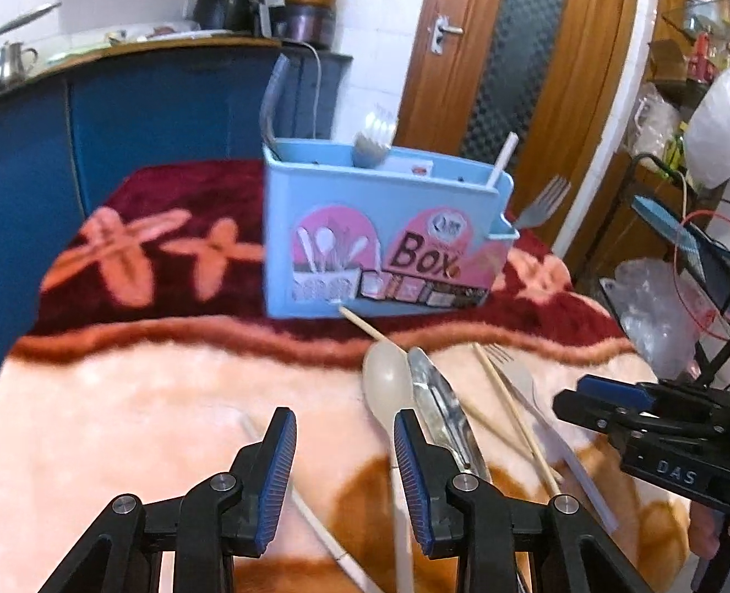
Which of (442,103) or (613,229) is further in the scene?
(442,103)

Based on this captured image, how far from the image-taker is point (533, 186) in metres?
1.313

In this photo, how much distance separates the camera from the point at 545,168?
1.251 metres

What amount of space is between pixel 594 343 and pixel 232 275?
13.18 inches

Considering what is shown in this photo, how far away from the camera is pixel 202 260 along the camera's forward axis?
0.254 metres

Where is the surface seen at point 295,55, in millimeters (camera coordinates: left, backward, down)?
(216, -912, -812)

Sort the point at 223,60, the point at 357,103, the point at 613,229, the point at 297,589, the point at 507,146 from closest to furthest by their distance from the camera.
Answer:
1. the point at 297,589
2. the point at 507,146
3. the point at 223,60
4. the point at 613,229
5. the point at 357,103

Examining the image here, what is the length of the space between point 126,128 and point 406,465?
28.62 inches

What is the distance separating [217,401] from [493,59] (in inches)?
57.56

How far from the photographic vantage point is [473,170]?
26.1 centimetres

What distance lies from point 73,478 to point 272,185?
0.192 meters

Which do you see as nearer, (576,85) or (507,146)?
(507,146)

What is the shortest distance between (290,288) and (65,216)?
0.555m

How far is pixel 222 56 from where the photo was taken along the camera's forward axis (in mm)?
628

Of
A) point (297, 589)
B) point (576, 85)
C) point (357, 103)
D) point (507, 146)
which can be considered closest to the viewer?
point (297, 589)

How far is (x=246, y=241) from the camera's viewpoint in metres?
0.285

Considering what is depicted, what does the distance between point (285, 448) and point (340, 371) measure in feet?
0.341

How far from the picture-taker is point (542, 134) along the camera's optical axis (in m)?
1.171

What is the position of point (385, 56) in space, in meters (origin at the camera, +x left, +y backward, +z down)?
(-0.102, -1.212, -1.051)

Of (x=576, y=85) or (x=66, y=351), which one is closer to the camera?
(x=66, y=351)

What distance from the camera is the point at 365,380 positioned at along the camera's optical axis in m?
0.187

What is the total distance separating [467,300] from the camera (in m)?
0.273

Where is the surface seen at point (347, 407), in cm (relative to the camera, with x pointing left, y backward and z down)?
(1.0, -18.0, 6.1)
